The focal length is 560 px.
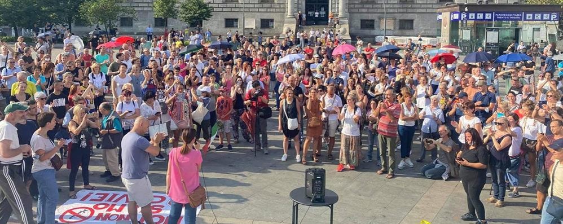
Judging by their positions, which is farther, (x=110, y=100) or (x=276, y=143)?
(x=110, y=100)

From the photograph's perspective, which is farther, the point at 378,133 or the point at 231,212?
the point at 378,133

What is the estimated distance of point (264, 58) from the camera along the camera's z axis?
766 inches

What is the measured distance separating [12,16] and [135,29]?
392 inches

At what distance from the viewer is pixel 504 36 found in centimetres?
2958

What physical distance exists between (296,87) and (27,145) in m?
6.50

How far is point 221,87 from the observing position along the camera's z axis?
13.6 meters

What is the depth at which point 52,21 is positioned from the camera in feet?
139

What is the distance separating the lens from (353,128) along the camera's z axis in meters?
11.0

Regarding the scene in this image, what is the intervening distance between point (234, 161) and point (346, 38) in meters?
32.2

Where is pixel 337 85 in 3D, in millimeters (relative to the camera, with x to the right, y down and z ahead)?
(1389, -663, 13883)

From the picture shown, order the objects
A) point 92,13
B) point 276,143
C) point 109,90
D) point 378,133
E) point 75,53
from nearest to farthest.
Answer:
point 378,133 < point 276,143 < point 109,90 < point 75,53 < point 92,13

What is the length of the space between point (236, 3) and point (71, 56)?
106ft

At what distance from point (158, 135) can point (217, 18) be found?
1593 inches

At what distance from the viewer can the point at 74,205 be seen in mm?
9062

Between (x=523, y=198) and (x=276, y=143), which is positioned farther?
(x=276, y=143)

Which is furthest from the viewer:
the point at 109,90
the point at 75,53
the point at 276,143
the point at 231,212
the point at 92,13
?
the point at 92,13

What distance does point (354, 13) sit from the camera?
47000 mm

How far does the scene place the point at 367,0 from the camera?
154 ft

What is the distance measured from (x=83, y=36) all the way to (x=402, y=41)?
2379cm

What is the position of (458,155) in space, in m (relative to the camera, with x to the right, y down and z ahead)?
(2.65, 0.65, 8.30)

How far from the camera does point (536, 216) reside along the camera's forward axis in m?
8.86

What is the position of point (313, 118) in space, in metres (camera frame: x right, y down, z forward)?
(0.66, 0.13, 11.50)
